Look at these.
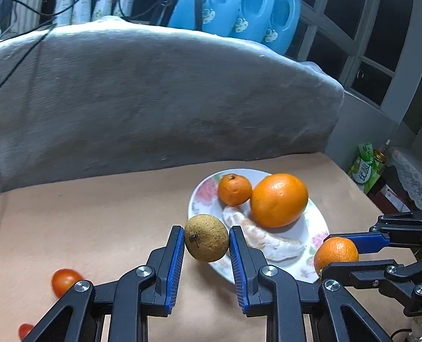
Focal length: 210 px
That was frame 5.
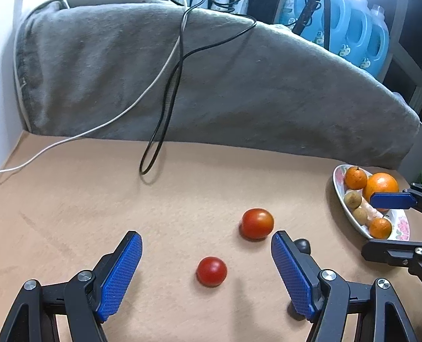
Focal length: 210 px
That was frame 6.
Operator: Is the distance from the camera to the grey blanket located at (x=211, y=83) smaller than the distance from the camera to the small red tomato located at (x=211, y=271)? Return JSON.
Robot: {"value": false}
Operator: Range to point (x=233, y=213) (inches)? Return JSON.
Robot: {"value_in": 8.8}
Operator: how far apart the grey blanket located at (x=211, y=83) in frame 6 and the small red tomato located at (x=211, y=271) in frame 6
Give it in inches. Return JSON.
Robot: {"value_in": 8.4}
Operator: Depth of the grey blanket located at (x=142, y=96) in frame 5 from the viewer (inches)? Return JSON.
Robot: {"value_in": 8.3}
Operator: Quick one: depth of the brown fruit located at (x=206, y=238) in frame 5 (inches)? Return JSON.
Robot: {"value_in": 4.3}
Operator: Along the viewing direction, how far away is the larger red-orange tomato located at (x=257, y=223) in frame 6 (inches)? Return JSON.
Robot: {"value_in": 7.5}
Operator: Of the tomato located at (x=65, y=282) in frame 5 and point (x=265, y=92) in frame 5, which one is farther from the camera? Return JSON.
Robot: {"value": "point (x=265, y=92) in frame 5"}
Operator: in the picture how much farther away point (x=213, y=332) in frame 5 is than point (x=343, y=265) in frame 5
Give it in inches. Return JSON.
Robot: {"value_in": 1.6}
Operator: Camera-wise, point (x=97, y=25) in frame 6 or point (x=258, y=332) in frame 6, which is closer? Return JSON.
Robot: {"value": "point (x=258, y=332) in frame 6"}
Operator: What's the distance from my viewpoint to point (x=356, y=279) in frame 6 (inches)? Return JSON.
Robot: {"value_in": 7.0}
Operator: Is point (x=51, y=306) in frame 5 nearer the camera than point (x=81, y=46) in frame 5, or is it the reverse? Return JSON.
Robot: {"value": "point (x=51, y=306) in frame 5"}
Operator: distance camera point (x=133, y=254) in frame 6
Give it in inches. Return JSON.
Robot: {"value_in": 4.1}
